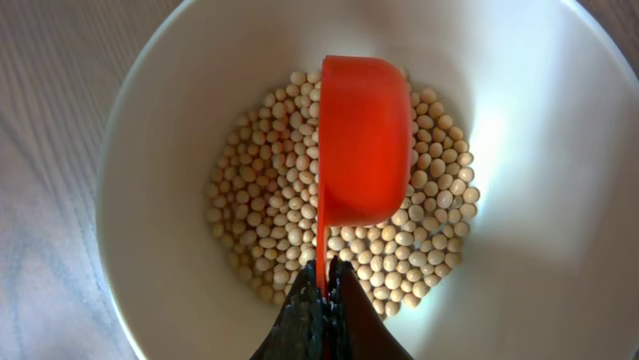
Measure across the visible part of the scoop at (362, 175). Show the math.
Real size ≈ 2.8 cm
Opposite edges: (319, 175), (409, 176)
Apparent size = √((409 − 319)² + (176 − 175)²) = 90 px
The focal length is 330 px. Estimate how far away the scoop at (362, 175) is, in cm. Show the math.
Distance = focal length × real size ÷ apparent size = 330 × 2.8 ÷ 90 = 10.3 cm
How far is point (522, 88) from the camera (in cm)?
13.8
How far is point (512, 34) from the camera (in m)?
0.126
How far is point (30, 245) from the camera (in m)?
0.233
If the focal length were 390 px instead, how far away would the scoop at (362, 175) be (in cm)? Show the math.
Distance = focal length × real size ÷ apparent size = 390 × 2.8 ÷ 90 = 12.1 cm
